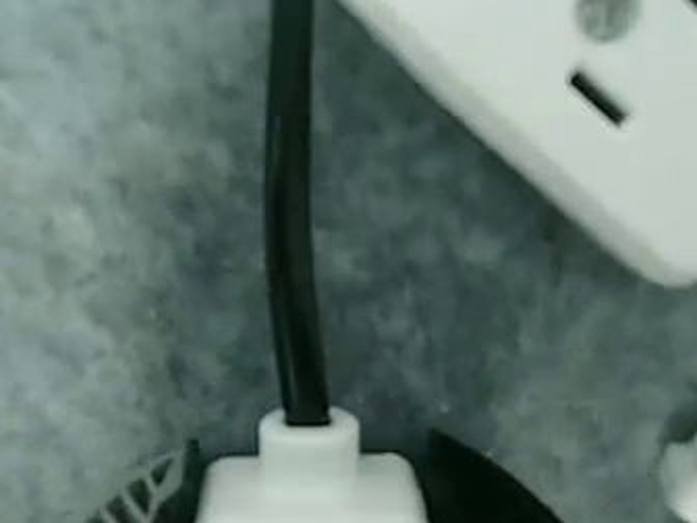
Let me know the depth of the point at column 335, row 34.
9.9 cm
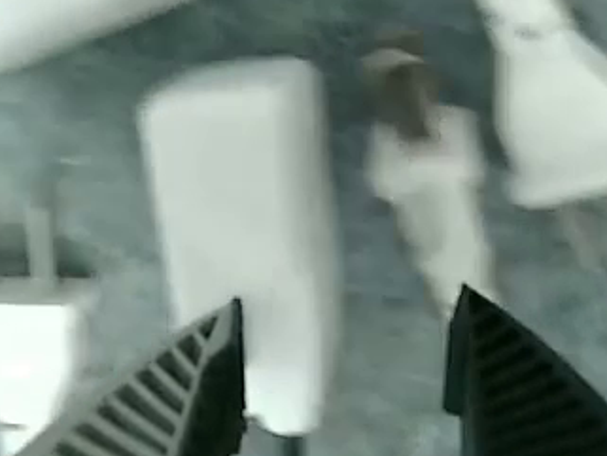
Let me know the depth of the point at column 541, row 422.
9.7 cm
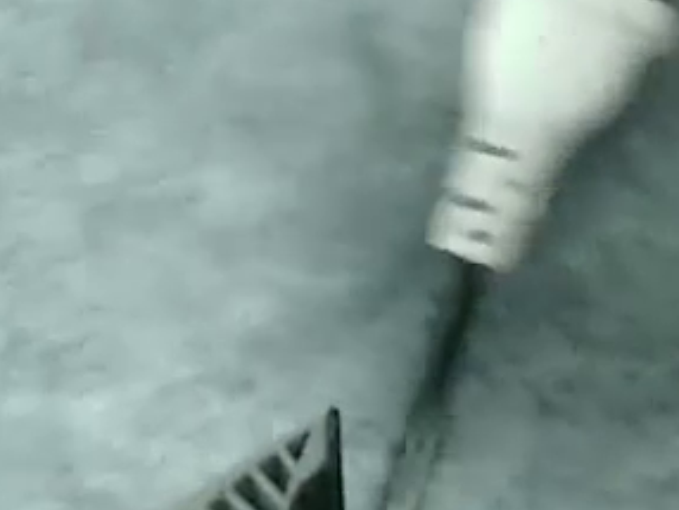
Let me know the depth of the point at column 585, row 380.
14.2 cm
